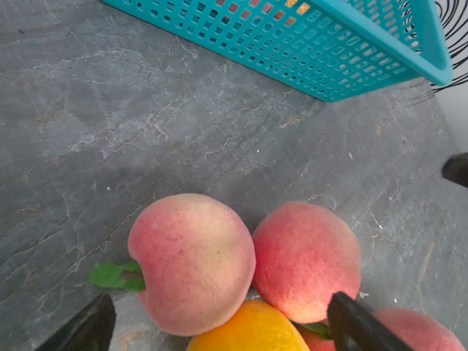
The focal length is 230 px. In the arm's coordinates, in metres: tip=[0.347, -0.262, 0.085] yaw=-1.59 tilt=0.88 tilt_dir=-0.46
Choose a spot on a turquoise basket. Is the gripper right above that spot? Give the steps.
Turquoise basket: pixel (349, 39)
Going straight down, the gripper lands at: (209, 297)
Gap right in the picture: about 0.116 m
Gap up in the picture: about 0.174 m
Picture right, in the arm's axes = (cos(yaw), sin(yaw)) = (cos(-1.59), sin(-1.59)) = (-0.019, -1.000)
Picture up, in the arm's axes = (-sin(yaw), cos(yaw)) = (1.000, -0.019)
Move = gap right * picture right + gap up * picture up = 0.116 * (-0.019, -1.000) + 0.174 * (1.000, -0.019) = (0.172, -0.119) m
Target = tip + move = (0.347, -0.262) + (0.172, -0.119) = (0.519, -0.381) m
Distance to move = sqrt(0.172^2 + (-0.119)^2) = 0.209 m
Lined up (within 0.02 m)? 0.209 >= 0.02, so no
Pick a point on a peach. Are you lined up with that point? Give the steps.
Peach: pixel (306, 247)
Going straight down, the gripper lands at: (209, 297)
Gap right in the picture: about 0.065 m
Gap up in the picture: about 0.021 m
Picture right, in the arm's axes = (cos(yaw), sin(yaw)) = (cos(-1.59), sin(-1.59)) = (-0.019, -1.000)
Picture up, in the arm's axes = (-sin(yaw), cos(yaw)) = (1.000, -0.019)
Move = gap right * picture right + gap up * picture up = 0.065 * (-0.019, -1.000) + 0.021 * (1.000, -0.019) = (0.020, -0.065) m
Target = tip + move = (0.347, -0.262) + (0.020, -0.065) = (0.367, -0.327) m
Distance to move = sqrt(0.020^2 + (-0.065)^2) = 0.068 m
Lined up (within 0.02 m)? 0.068 >= 0.02, so no
